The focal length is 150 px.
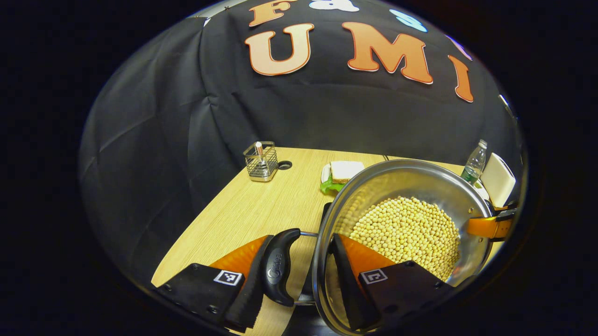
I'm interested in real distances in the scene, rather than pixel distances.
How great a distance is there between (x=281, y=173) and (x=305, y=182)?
0.303 ft

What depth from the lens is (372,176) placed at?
0.16 metres

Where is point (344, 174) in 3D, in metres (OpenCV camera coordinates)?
(0.125, 0.018, 0.395)

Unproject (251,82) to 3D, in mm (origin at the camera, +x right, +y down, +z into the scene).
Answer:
(-205, -423, 509)

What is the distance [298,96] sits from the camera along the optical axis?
0.51m

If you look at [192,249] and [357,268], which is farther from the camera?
[192,249]

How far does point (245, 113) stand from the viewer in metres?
0.63

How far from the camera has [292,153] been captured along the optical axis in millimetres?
602

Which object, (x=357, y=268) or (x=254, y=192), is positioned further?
(x=254, y=192)

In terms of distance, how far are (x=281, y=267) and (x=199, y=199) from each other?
708 millimetres

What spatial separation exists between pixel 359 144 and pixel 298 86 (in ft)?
1.19

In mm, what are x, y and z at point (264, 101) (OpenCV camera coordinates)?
(-146, -332, 562)

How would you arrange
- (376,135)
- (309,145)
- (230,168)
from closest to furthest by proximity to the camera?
(376,135) → (309,145) → (230,168)

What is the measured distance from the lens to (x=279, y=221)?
12.33 inches

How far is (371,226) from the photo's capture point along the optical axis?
0.559ft

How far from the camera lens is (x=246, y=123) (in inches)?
25.91

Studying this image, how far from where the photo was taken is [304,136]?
24.80 inches

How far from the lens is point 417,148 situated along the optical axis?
475mm

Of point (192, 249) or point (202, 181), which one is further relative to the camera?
point (202, 181)

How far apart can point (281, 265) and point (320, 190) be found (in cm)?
32.5

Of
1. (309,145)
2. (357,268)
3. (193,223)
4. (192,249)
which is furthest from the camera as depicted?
(309,145)

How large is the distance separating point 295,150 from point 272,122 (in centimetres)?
17.7

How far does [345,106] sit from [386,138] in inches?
8.75
